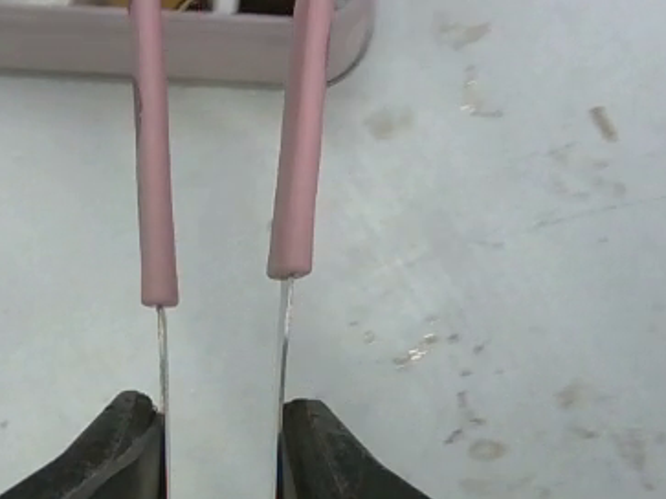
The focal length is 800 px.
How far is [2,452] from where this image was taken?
10.16 inches

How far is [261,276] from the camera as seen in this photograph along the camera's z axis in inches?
10.47

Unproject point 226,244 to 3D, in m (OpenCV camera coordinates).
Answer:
(-0.036, -0.001, 0.267)

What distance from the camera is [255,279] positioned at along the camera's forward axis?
266 millimetres

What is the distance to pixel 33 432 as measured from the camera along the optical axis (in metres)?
0.259

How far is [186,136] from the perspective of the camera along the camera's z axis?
27.0 centimetres

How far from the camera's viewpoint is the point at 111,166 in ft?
0.881

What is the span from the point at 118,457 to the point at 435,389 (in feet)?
0.568

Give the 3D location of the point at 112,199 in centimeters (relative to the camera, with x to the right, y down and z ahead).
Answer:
(-7.5, -1.7, 26.7)

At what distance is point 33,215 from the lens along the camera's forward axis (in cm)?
26.7

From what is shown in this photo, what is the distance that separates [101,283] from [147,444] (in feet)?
0.529

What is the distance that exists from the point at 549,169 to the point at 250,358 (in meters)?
0.115

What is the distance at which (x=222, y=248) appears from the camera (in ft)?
0.874

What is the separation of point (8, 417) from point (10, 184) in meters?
0.081

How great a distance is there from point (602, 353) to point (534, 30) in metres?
0.107

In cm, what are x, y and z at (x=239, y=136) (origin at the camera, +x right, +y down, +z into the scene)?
(-3.2, -3.8, 27.0)

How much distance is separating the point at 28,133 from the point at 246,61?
83 mm

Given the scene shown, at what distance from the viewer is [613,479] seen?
26.1cm
